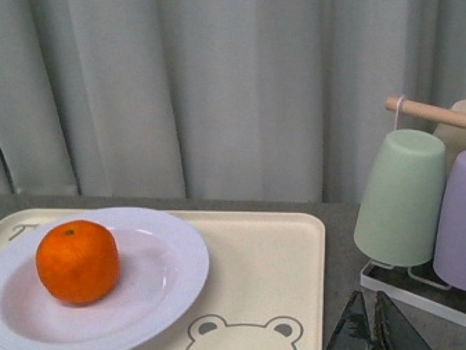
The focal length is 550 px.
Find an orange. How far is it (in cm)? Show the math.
Position in the image: (76, 256)
Edge pixels: (67, 222), (88, 304)
Size in the image = sqrt((88 - 67)^2 + (304 - 222)^2) = 85 px
Physical size: about 8.0 cm
Distance = focal length * physical size / size in the image = 550 * 8.0 / 85 = 51.8 cm
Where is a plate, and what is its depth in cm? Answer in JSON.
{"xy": [14, 323], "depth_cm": 48.7}
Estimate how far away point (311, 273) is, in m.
0.57
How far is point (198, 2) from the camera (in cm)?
58.7
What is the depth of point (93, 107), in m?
0.64
